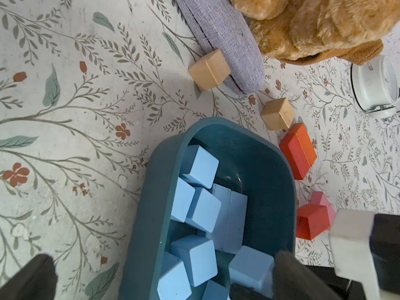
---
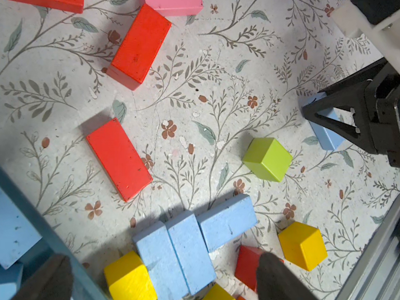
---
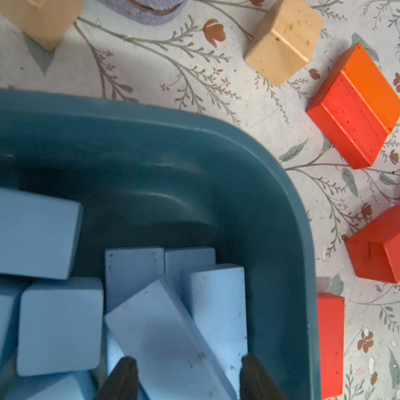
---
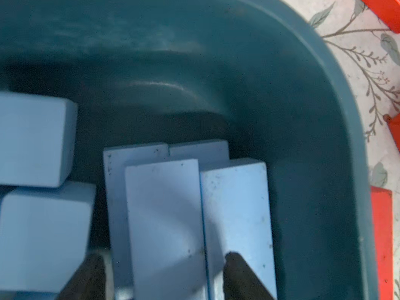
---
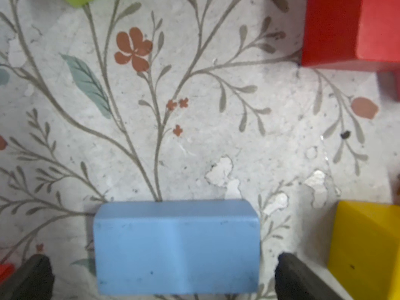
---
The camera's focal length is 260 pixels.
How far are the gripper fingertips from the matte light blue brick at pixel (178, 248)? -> around 0.7 cm
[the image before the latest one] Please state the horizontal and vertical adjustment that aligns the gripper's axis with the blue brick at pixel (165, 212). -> left by 0.2 cm; up by 1.8 cm
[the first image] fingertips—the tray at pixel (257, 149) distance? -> around 19.8 cm
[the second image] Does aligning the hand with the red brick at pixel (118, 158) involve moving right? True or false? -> false
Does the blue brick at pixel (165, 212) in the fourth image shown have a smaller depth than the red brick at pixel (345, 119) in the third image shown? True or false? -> true
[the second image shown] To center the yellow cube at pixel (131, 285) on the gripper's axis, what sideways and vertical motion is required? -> left by 2.9 cm; down by 10.1 cm
